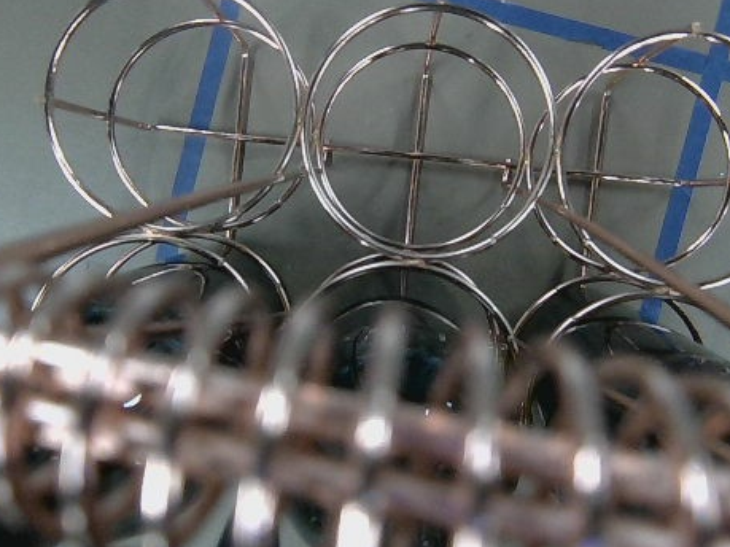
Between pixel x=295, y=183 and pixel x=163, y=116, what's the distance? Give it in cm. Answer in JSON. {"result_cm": 7.3}
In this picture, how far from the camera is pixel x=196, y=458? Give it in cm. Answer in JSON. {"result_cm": 12.7}
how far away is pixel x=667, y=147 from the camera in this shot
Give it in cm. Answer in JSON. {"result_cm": 35.0}
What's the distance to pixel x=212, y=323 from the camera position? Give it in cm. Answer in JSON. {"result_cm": 15.3}
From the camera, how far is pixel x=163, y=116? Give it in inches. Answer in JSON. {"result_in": 14.2}
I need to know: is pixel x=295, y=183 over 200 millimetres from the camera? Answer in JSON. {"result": true}
